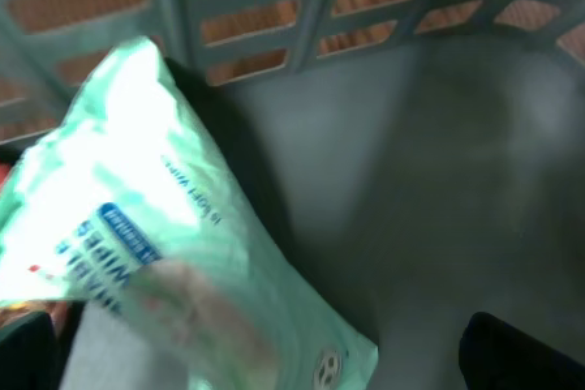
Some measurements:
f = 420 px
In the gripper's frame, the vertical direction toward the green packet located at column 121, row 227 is up.
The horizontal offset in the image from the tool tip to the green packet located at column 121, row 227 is 3.0 cm to the left.
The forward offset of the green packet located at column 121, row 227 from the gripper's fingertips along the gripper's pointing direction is 1.2 cm.
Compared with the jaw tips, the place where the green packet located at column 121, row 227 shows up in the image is higher.
